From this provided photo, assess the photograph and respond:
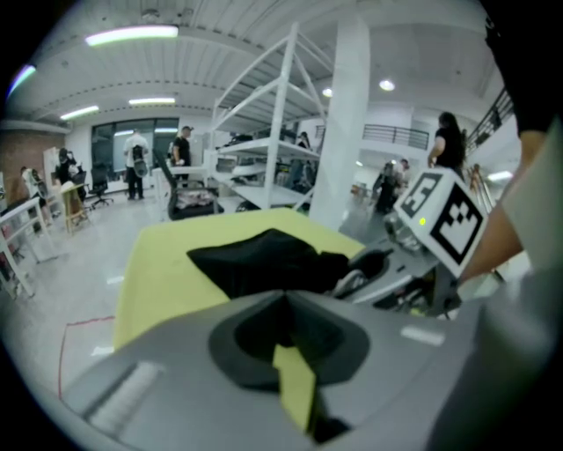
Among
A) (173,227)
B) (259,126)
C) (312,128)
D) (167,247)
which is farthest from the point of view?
(312,128)

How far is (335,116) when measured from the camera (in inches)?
31.41

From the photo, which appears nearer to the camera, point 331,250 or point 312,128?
point 331,250

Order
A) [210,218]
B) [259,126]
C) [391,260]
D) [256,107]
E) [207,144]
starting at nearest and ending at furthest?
[391,260], [210,218], [256,107], [259,126], [207,144]

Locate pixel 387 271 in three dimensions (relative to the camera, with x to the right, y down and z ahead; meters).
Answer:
(0.107, 0.048, 0.113)

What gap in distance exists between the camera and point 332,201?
99.6 cm

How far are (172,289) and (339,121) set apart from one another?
124.1 cm

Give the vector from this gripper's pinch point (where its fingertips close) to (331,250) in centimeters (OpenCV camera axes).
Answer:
(13.3, 2.0, 26.7)

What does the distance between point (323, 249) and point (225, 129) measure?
2.332 m

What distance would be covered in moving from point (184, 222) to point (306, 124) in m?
8.339

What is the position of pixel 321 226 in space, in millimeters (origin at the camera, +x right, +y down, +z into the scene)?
(152, 4, 520)

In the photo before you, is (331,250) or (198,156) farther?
(198,156)

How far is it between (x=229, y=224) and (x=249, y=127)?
1921 millimetres

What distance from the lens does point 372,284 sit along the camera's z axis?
4.50 inches

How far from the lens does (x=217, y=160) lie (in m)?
4.159

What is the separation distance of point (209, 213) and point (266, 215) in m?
0.838

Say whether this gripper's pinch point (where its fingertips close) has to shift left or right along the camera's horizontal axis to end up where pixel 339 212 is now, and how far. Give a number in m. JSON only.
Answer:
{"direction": "right", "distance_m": 0.473}

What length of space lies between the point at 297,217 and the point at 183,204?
1076 mm

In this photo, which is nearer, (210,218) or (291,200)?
(210,218)

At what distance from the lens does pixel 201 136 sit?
3730mm

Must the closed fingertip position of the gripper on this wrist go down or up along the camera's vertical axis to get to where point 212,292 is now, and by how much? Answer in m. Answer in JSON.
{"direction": "down", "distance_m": 0.065}

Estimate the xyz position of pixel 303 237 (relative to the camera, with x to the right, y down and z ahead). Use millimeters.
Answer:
(63, 38, 426)

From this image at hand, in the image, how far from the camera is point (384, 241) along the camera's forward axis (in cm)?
16.9

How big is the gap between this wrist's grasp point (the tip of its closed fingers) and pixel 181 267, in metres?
0.257

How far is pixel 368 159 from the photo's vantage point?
5.129 meters

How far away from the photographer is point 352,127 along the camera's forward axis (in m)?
0.763

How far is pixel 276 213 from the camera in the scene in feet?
1.886
